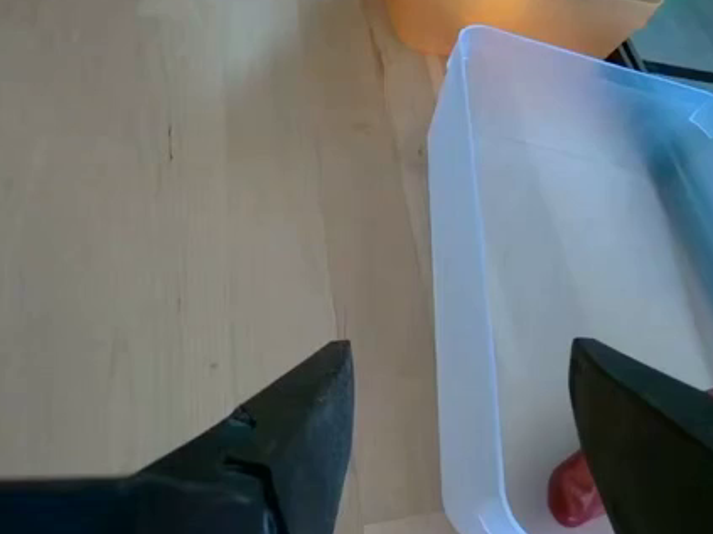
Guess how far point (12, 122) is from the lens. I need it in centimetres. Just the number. 27.0
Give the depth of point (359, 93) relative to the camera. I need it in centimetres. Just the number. 33.9
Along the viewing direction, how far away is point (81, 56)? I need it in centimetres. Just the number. 29.9
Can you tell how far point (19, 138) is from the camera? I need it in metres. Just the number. 0.266
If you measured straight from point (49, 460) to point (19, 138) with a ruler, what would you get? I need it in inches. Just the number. 5.9
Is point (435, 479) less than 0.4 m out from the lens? yes
